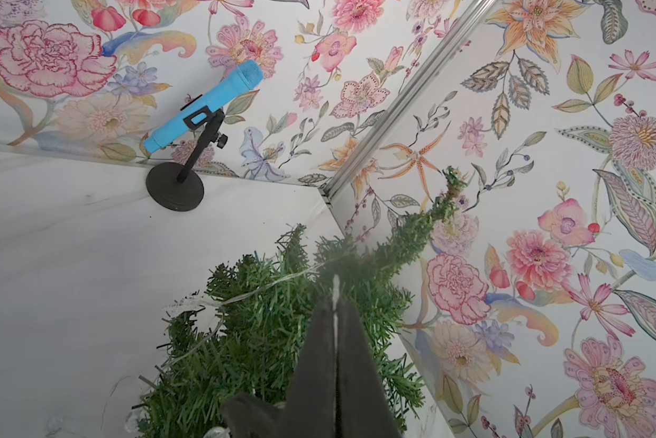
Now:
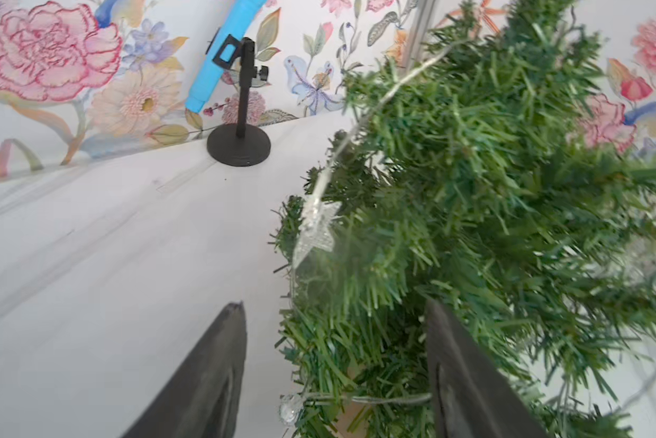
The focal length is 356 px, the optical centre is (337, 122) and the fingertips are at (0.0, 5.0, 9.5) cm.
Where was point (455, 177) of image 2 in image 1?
[284, 362]
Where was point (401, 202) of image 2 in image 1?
[255, 353]
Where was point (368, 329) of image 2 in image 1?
[200, 430]
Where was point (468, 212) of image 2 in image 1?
[287, 382]
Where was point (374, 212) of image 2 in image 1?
[239, 348]
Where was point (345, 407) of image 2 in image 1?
out of view
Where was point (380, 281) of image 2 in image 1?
[218, 404]
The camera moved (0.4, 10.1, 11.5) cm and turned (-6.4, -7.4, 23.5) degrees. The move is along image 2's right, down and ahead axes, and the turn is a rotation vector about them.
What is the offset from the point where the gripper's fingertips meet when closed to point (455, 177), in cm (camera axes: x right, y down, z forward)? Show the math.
Match in image 1: (284, 362)
Lens distortion: small, but non-square pixels can throw off triangulation
Depth: about 14.5 cm
Right of the camera = (x - centre x) * depth / focal length = (455 - 337) * 14.5 / 356 = 4.8 cm
Down from the camera = (y - centre y) * depth / focal length = (177 - 122) * 14.5 / 356 = 2.2 cm
From the fingertips = (right, down, depth) - fingertips = (4.8, 2.2, 14.5) - (0.0, 5.0, 9.5) = (4.8, -2.8, 5.0) cm
Is that point where the fingertips would close? no
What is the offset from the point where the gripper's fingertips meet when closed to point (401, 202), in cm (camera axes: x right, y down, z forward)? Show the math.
Match in image 1: (255, 353)
Lens distortion: small, but non-square pixels can throw off triangulation
Depth: about 17.0 cm
Right of the camera: about 3.1 cm
Down from the camera: about 3.6 cm
From the fingertips = (right, down, depth) - fingertips = (3.1, 3.6, 17.0) - (0.0, 5.0, 9.5) = (3.1, -1.4, 7.5) cm
Is that point where the fingertips would close? no
